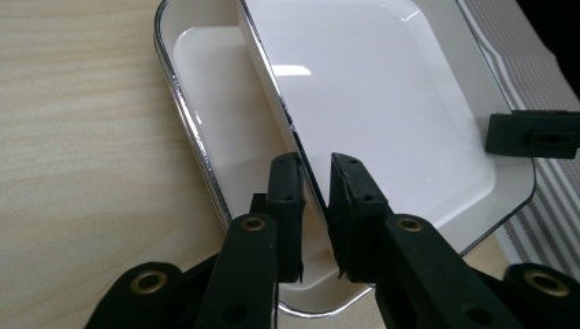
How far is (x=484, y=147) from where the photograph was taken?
0.599ft

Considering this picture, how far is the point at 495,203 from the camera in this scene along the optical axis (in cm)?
17.3

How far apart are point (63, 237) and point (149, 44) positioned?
9.3cm

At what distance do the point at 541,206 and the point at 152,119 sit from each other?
0.30 metres

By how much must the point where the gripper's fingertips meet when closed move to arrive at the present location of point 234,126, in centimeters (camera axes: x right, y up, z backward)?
(-3.4, 2.4, -1.8)

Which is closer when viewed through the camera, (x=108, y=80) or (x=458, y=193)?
(x=108, y=80)

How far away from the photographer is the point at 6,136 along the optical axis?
0.11 meters

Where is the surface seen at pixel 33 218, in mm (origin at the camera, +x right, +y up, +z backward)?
(-88, -19, -101)

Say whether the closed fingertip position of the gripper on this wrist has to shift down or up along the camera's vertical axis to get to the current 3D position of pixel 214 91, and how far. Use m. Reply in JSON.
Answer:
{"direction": "up", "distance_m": 0.043}

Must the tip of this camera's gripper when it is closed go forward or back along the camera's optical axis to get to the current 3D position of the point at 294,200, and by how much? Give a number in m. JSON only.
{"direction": "back", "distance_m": 0.038}

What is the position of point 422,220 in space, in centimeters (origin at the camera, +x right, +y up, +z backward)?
(3.2, -1.3, -7.2)

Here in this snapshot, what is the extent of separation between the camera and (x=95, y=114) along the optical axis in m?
0.12

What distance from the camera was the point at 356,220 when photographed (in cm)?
7.4

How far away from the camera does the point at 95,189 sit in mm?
112

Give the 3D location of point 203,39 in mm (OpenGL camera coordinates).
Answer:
(-44, 63, -149)

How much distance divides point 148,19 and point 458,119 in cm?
18.3

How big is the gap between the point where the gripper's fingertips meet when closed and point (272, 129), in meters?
0.04

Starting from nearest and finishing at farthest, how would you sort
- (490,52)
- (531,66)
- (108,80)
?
(108,80)
(490,52)
(531,66)

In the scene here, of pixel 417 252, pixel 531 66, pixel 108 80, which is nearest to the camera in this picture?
pixel 417 252

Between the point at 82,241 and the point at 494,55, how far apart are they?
0.38 meters

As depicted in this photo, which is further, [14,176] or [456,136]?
[456,136]

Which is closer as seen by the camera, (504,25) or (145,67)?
(145,67)

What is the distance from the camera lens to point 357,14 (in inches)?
6.77

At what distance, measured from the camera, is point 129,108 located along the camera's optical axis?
0.13 m

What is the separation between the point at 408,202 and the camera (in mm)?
161

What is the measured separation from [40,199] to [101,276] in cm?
3.5

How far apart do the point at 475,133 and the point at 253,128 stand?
0.14 meters
